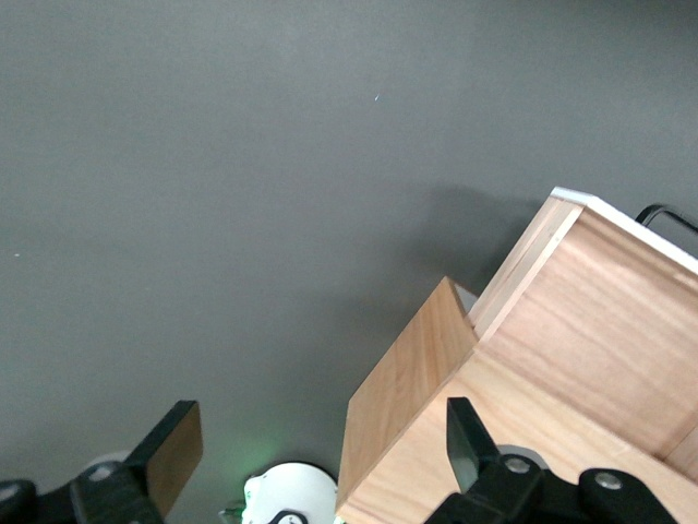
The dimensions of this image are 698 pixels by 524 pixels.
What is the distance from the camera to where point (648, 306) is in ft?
1.50

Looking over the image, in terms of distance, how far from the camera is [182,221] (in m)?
0.60

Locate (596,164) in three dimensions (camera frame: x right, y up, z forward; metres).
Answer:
(0.309, 0.130, 0.533)

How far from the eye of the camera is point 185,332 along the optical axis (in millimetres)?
662

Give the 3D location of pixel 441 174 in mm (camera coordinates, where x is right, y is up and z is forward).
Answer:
(116, 121, 552)

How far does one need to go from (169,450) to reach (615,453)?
1.489 ft

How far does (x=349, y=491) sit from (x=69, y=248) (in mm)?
532

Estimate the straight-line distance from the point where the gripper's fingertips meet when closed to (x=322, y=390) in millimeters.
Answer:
532

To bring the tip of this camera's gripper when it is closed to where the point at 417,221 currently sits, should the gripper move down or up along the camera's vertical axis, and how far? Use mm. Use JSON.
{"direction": "up", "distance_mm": 124}

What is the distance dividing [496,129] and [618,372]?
32.2 centimetres

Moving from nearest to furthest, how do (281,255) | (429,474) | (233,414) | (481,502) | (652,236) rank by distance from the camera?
(481,502), (652,236), (429,474), (281,255), (233,414)

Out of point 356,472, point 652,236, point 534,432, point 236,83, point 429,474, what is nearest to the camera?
point 652,236

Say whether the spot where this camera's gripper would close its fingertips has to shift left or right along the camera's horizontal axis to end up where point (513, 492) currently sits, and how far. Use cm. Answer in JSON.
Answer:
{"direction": "right", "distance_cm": 4.7}

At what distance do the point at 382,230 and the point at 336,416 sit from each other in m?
0.32

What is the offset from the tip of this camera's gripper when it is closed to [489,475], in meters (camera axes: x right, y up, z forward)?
(0.044, 0.011, -0.061)

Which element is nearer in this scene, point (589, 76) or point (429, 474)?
point (429, 474)

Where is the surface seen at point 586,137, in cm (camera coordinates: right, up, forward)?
(29.2, 16.2, 52.3)

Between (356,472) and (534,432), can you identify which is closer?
(534,432)

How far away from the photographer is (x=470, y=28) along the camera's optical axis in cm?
49.5

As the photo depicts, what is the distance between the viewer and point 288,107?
540 mm

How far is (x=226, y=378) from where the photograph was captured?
68.5 centimetres

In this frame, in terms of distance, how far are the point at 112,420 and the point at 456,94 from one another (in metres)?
0.76

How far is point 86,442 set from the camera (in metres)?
0.76

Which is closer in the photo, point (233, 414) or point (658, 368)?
point (658, 368)

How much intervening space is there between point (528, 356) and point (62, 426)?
788 mm

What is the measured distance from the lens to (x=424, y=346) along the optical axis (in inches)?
20.24

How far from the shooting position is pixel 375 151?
1.802ft
